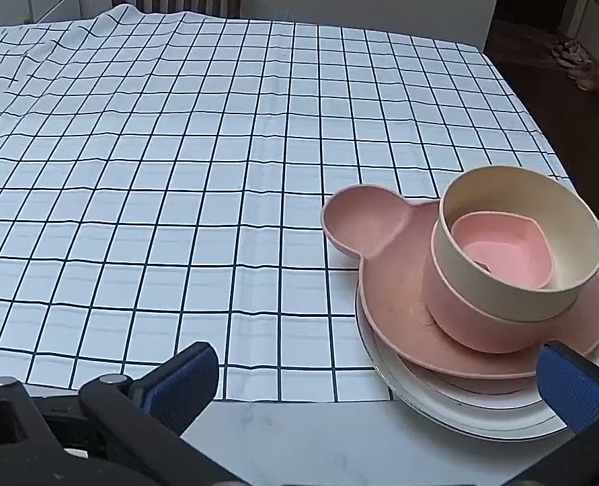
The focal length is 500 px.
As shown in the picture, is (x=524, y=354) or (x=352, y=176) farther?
(x=352, y=176)

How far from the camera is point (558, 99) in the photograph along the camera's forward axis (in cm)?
225.7

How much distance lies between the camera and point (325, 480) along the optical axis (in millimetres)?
294

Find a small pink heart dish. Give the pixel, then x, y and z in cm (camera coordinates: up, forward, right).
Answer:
(502,250), at (-0.6, 33.6, 14.3)

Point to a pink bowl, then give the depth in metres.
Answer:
[472, 323], 0.308 metres

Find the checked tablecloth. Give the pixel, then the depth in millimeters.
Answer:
[149, 182], 487 millimeters

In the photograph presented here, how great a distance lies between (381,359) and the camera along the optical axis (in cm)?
31.8

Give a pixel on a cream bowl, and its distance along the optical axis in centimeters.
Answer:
(519, 297), 27.4 centimeters

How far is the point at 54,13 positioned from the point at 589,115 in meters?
2.36

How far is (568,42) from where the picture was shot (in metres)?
2.62

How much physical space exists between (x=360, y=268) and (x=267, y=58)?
0.45 metres

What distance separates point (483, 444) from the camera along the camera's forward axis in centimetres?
30.8

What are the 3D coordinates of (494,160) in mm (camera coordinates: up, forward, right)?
(96, 542, 222)

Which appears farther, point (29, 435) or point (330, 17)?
point (330, 17)

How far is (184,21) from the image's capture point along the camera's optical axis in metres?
0.77

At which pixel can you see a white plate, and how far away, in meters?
[485,421], 0.302 meters

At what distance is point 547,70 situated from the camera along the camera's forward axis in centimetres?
248.5

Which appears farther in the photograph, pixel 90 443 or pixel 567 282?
pixel 567 282

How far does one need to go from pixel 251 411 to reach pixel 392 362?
10.1 cm

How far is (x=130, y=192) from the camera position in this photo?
47.5cm

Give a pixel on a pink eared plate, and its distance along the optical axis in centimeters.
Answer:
[371, 223], 39.8 centimeters

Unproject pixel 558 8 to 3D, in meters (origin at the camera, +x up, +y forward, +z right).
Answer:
(1.570, 2.748, 1.667)

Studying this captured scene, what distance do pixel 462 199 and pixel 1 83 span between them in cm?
65.6
